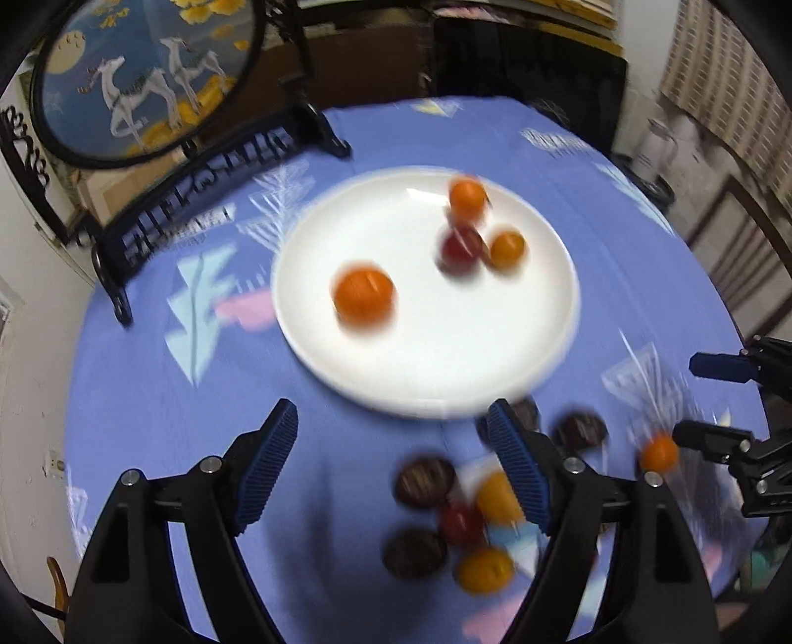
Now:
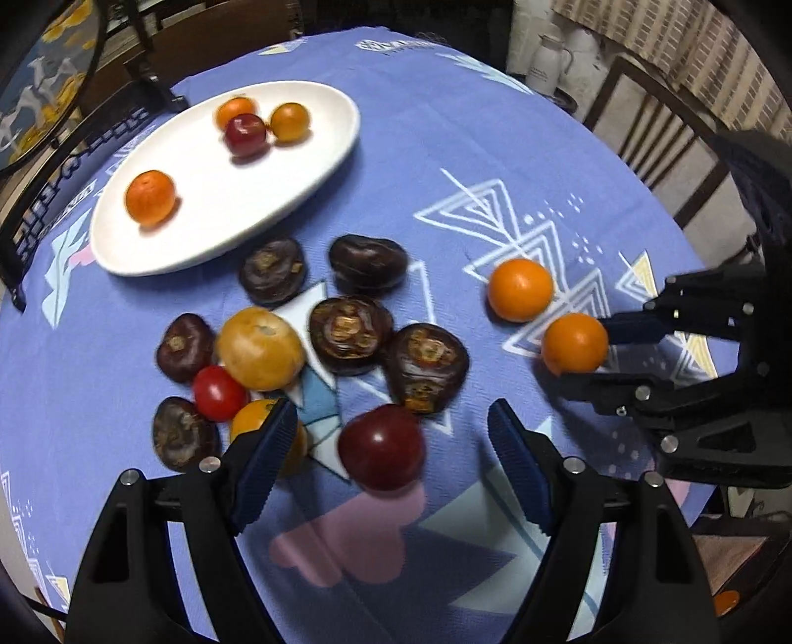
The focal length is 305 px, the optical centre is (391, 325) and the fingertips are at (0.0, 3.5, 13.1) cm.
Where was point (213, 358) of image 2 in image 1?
[455, 493]
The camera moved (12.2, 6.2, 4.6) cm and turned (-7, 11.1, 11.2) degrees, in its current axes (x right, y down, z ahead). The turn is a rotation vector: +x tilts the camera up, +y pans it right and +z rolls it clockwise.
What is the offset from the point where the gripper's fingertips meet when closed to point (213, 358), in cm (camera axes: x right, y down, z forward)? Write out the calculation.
In image 1: (455, 493)
Lens distortion: too large to triangulate
Estimated depth: about 14.5 cm
Right of the camera: about -9.8 cm
Down from the camera: about 1.8 cm
Offset = (right, down, depth) - fingertips = (-9.8, 1.8, 14.5) - (0.0, 3.5, 13.1) = (-9.8, -1.7, 1.4) cm
Would closing now pinch that exact spot? no
